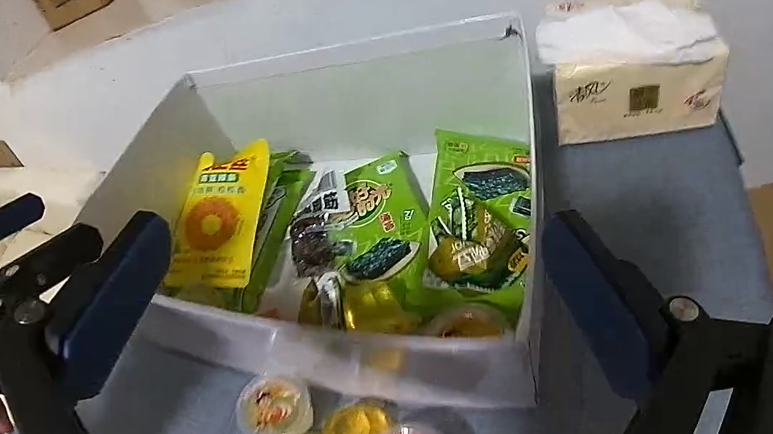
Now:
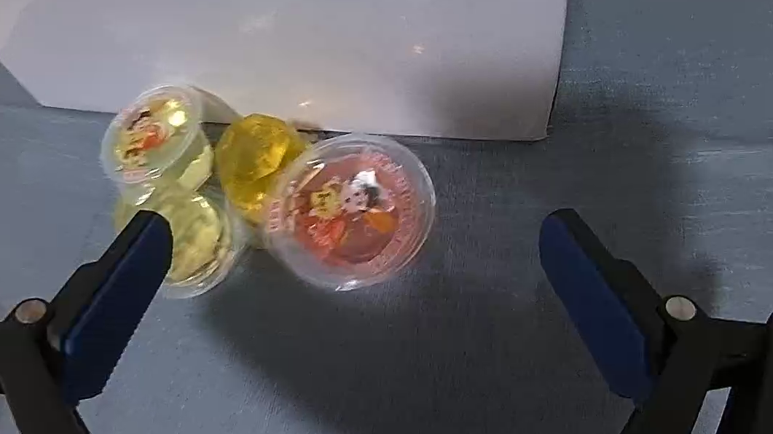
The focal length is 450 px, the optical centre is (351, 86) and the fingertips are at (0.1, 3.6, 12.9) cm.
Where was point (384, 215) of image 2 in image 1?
out of view
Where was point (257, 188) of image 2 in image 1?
out of view
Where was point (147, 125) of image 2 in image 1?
[270, 405]
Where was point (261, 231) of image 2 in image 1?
out of view
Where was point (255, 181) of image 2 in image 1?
out of view
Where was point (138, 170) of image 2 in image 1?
out of view
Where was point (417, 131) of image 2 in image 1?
[449, 407]
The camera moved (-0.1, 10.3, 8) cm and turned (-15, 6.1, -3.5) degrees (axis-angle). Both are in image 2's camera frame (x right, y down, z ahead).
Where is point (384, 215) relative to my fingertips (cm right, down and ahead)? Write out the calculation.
Same point in image 1: out of view, so can't triangulate
Depth by eye: about 11.7 cm
Right of the camera: about 0.9 cm
Down from the camera: about 3.5 cm
From the fingertips = (right, down, depth) - fingertips = (0.9, 3.5, 11.7) - (0.1, 3.6, 12.9) = (0.8, -0.1, -1.2) cm
Is that point where the fingertips would close? yes
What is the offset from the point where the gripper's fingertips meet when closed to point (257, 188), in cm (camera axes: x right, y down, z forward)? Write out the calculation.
Same point in image 1: out of view, so can't triangulate
Depth by eye: about 13.8 cm
Right of the camera = (x - centre x) * depth / focal length = (257 - 351) * 13.8 / 450 = -2.9 cm
Down from the camera = (y - centre y) * depth / focal length = (188 - 86) * 13.8 / 450 = 3.1 cm
From the fingertips = (right, down, depth) - fingertips = (-2.9, 3.1, 13.8) - (0.1, 3.6, 12.9) = (-3.0, -0.5, 0.9) cm
Is that point where the fingertips would close? maybe
